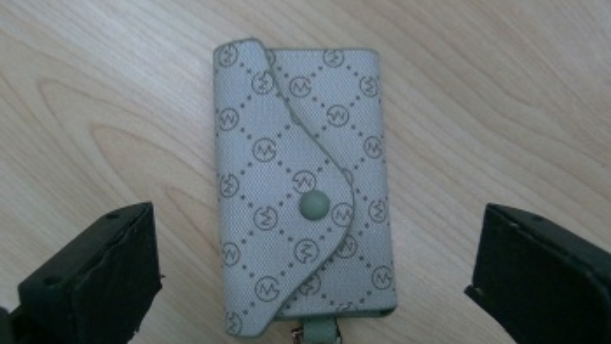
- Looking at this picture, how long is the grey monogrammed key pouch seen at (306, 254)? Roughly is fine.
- 10 centimetres
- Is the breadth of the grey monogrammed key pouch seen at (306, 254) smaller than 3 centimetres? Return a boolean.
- False
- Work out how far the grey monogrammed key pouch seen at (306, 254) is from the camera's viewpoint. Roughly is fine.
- 13 centimetres
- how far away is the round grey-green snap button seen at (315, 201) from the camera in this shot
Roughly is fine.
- 13 centimetres
